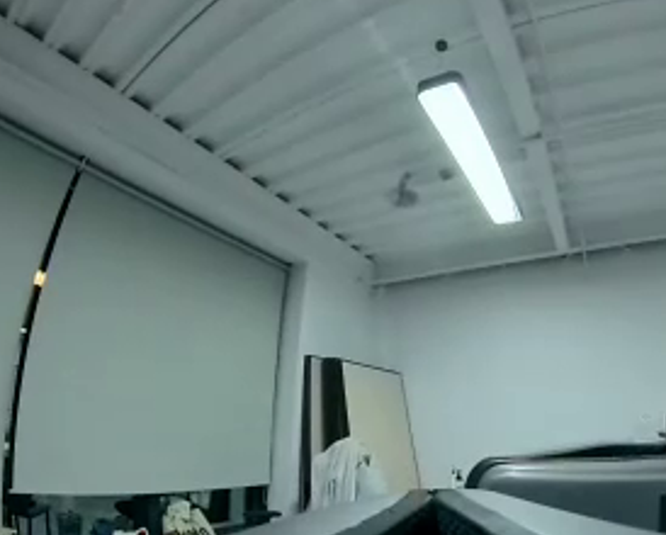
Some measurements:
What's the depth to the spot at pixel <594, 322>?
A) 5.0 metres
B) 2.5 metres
B
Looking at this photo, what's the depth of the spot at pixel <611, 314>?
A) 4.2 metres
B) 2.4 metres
B
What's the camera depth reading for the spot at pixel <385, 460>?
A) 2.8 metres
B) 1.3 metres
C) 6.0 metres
A
